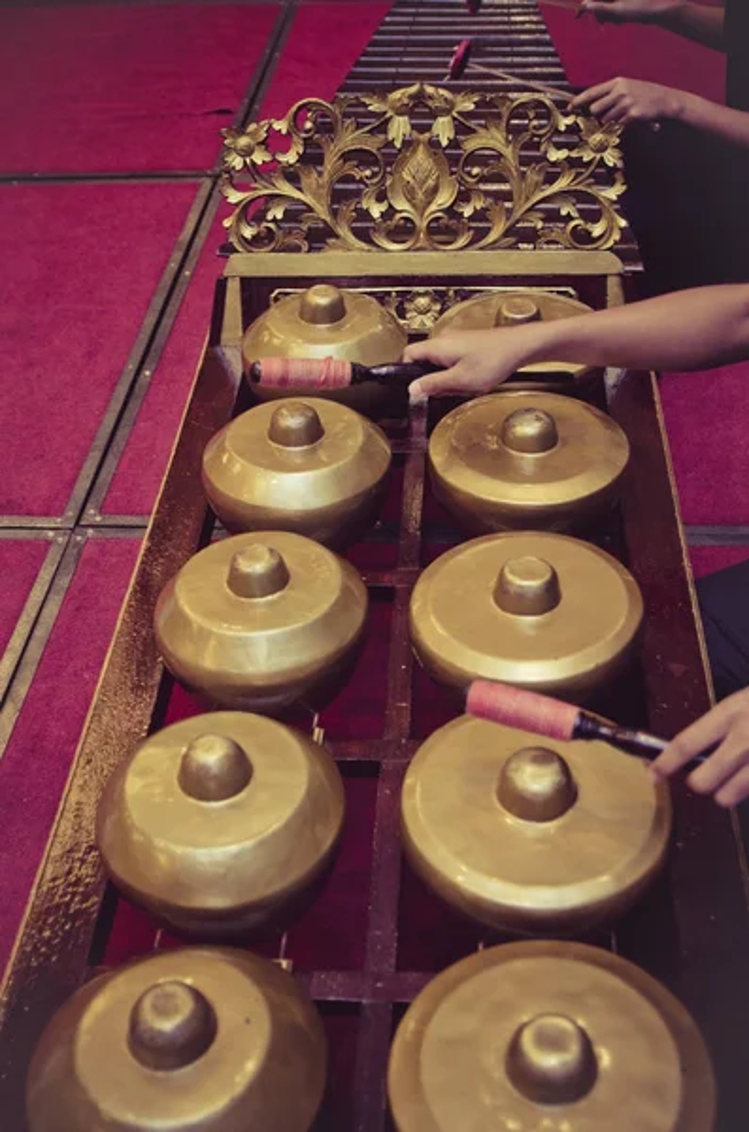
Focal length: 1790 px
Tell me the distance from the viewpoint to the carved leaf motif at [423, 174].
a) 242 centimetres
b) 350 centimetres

a

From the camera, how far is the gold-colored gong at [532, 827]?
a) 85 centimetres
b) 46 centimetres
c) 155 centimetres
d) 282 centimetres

c

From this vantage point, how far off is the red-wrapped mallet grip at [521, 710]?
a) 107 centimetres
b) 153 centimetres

b

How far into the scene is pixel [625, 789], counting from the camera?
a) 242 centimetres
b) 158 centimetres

b

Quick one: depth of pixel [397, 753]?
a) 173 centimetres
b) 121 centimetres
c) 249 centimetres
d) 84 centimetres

a

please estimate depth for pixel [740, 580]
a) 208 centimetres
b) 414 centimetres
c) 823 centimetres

a

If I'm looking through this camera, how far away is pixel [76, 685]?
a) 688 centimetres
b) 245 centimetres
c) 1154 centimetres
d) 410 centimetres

b

